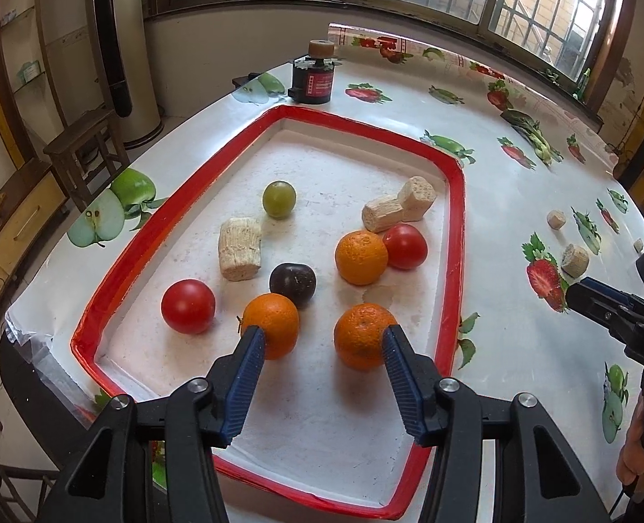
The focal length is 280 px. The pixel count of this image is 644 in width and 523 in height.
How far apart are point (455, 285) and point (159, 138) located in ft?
6.655

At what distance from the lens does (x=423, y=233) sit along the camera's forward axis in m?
0.220

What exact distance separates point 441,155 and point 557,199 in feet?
0.796

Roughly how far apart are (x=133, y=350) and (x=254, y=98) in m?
0.329

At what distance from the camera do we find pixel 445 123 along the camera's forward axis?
362mm

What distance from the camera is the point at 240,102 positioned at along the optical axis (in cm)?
30.1

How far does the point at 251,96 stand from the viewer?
1.037 feet

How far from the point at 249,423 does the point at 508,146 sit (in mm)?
510

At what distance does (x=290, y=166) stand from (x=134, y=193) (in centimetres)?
14.8

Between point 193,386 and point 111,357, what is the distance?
0.379 feet

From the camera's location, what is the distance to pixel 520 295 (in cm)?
19.7

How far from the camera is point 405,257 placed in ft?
0.590

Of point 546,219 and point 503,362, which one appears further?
point 546,219

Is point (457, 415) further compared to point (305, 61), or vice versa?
point (305, 61)

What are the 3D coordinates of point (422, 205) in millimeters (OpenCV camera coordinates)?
(78, -44, 205)

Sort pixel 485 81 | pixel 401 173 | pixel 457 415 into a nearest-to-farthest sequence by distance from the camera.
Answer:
pixel 457 415 < pixel 401 173 < pixel 485 81

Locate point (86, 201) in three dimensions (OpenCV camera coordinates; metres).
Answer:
(-1.128, -0.287, 0.953)

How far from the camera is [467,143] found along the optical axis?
1.093 feet

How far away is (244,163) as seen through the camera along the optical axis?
0.246 metres

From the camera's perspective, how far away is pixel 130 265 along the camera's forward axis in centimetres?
15.2

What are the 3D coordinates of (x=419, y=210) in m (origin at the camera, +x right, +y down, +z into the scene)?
(0.078, -0.041, 0.211)

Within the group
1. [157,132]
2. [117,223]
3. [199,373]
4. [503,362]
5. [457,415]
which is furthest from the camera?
[157,132]

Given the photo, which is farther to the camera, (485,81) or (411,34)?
(411,34)
